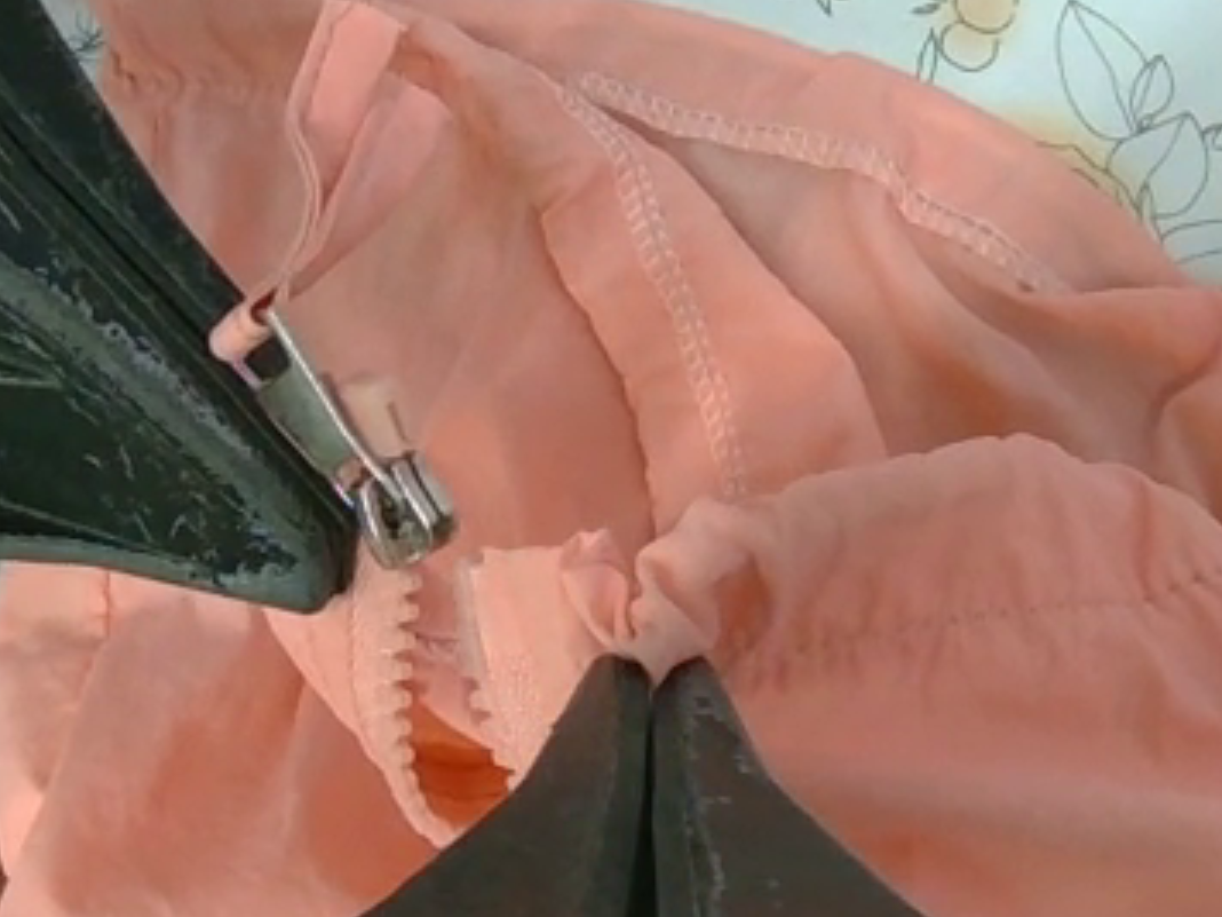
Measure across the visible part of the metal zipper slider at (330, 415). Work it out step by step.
Actual size ~ 3.1 cm
Endpoints: (259, 317), (430, 553)
Apparent size = sqrt((430 - 259)**2 + (553 - 317)**2) = 291 px
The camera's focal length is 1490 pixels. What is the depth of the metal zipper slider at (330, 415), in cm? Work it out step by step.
Depth = focal length * actual size / apparent size = 1490 * 3.1 / 291 = 15.9 cm
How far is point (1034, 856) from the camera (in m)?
0.166
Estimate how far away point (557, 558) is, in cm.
15.0
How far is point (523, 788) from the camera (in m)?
0.106
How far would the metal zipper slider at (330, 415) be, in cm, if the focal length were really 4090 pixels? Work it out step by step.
Depth = focal length * actual size / apparent size = 4090 * 3.1 / 291 = 43.6 cm
